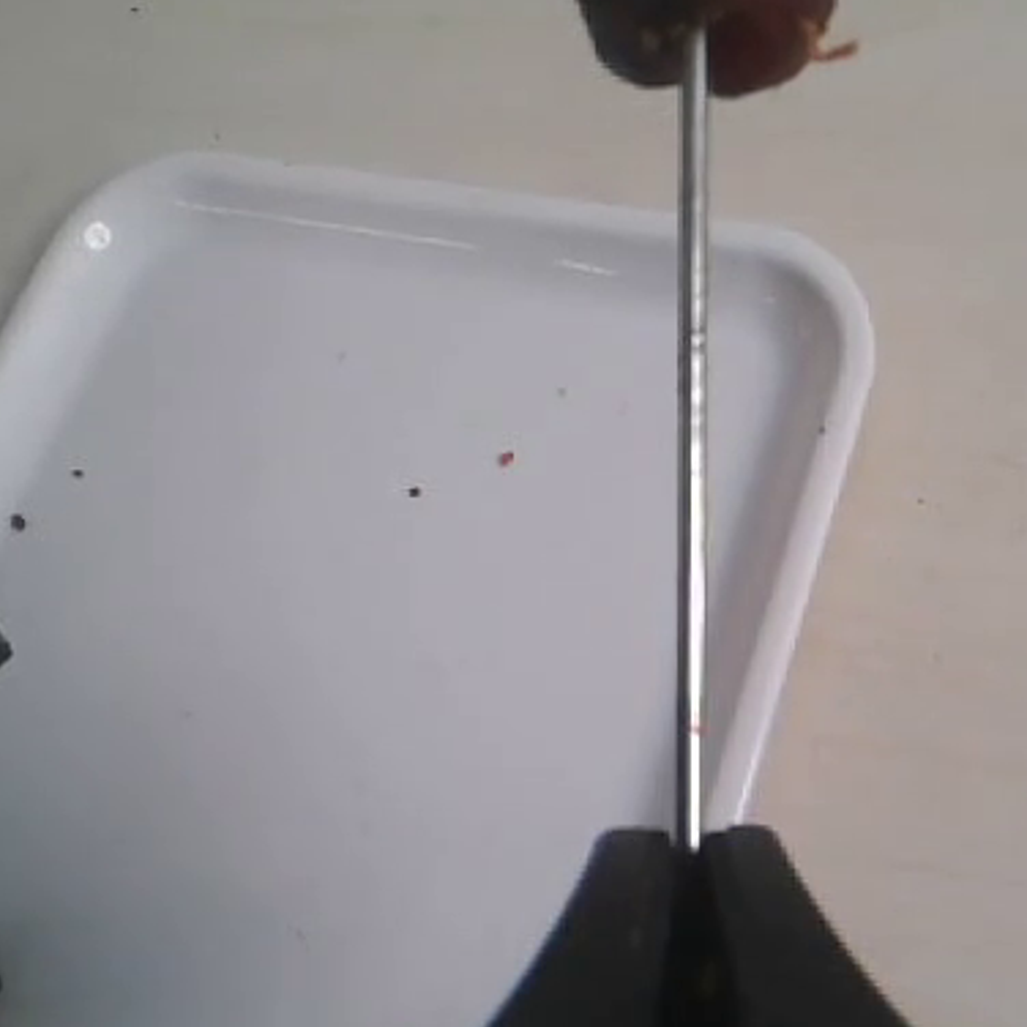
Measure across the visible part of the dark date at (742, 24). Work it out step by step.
Actual size ≈ 2.0 cm
Edges: (585, 24), (828, 24)
Apparent size = 828 − 585 = 243 px
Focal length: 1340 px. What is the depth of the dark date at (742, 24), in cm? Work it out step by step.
Distance = focal length × actual size / apparent size = 1340 × 2.0 / 243 = 11.0 cm
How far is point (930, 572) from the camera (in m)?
0.242
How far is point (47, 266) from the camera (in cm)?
31.1
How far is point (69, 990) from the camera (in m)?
0.244
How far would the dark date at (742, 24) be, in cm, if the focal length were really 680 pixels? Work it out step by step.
Distance = focal length × actual size / apparent size = 680 × 2.0 / 243 = 5.6 cm
